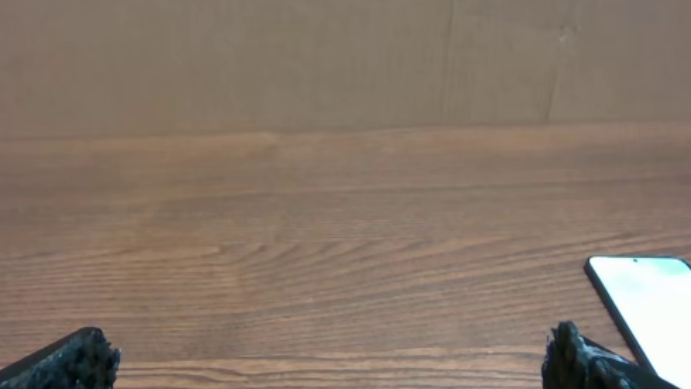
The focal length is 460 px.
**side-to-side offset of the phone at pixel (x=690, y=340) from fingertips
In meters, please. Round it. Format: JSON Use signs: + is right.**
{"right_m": 0.23}

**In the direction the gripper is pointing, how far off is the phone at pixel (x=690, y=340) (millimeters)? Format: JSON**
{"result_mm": 149}

